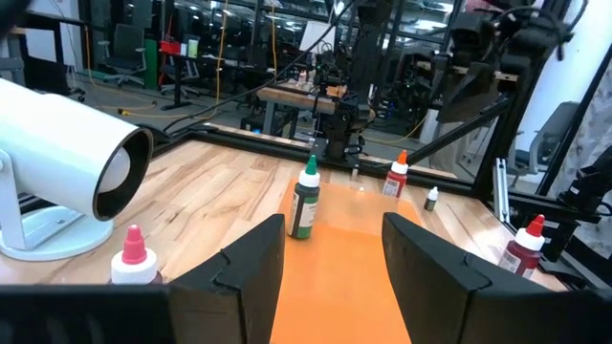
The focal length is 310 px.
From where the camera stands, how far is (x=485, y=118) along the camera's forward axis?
0.683 metres

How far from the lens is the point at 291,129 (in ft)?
8.704

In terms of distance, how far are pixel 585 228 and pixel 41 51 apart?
198.20 inches

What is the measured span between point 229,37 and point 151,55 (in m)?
1.042

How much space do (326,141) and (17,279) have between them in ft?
2.143

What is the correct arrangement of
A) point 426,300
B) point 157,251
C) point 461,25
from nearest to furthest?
point 426,300, point 157,251, point 461,25

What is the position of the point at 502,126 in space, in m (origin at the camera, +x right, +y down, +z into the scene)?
(0.434, -0.109, 0.688)

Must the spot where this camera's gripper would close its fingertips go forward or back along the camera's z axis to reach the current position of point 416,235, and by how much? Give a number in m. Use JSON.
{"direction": "back", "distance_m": 0.025}

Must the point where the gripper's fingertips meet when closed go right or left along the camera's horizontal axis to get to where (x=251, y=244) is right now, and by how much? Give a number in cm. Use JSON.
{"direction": "left", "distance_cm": 2.5}

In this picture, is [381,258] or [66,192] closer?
[66,192]

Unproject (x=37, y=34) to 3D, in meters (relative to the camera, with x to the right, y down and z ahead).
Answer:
(-2.612, -1.355, 2.963)

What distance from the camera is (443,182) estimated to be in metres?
0.771

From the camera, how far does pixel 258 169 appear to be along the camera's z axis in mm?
670

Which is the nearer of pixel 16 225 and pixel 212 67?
pixel 16 225

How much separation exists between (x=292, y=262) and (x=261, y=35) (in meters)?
3.951

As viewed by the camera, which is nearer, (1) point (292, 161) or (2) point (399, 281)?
(2) point (399, 281)

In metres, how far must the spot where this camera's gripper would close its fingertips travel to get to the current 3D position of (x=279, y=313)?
0.238

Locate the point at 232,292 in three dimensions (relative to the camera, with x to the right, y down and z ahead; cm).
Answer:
(-1.4, 2.2, 5.8)

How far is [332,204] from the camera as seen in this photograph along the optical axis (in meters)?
0.493

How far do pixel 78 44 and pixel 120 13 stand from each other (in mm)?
606

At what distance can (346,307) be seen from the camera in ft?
1.104

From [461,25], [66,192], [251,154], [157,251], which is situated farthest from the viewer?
[251,154]

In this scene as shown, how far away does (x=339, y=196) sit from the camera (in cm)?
48.5

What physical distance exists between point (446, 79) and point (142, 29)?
4326 millimetres

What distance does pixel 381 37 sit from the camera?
2.166 ft

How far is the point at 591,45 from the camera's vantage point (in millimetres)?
2688

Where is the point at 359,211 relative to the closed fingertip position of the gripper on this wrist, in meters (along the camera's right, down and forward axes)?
(0.070, 0.038, 0.379)
